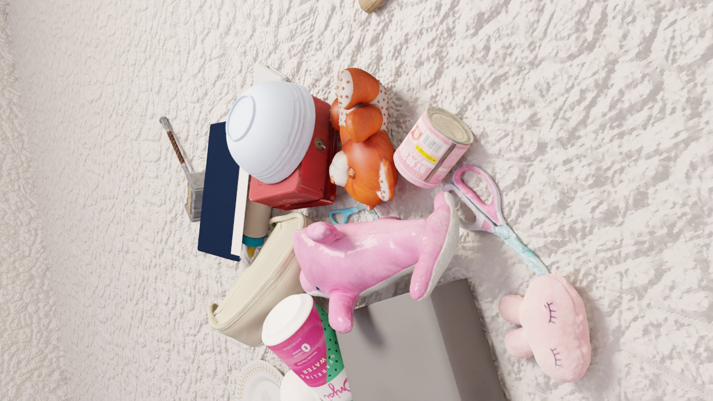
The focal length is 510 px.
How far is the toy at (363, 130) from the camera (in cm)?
67.5
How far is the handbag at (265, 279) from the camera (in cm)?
81.8
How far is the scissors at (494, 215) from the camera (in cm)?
58.1
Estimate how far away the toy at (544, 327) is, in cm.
53.1
